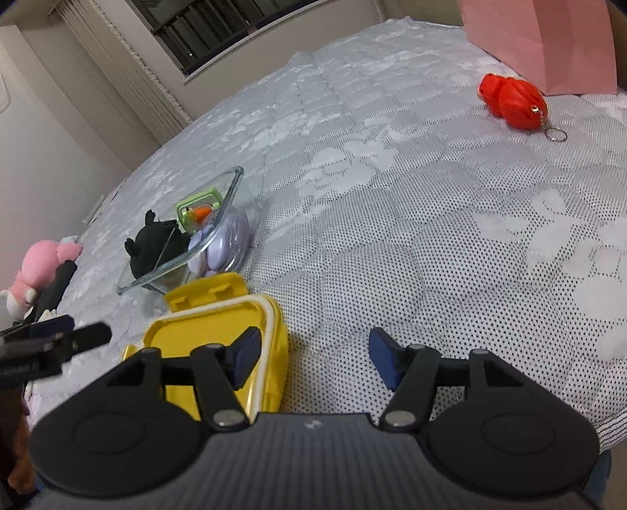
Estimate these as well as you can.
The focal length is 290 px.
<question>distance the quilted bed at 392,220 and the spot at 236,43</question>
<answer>about 215.1 cm</answer>
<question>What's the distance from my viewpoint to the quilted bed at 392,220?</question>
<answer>about 22.2 cm</answer>
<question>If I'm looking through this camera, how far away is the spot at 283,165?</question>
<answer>about 37.5 cm</answer>
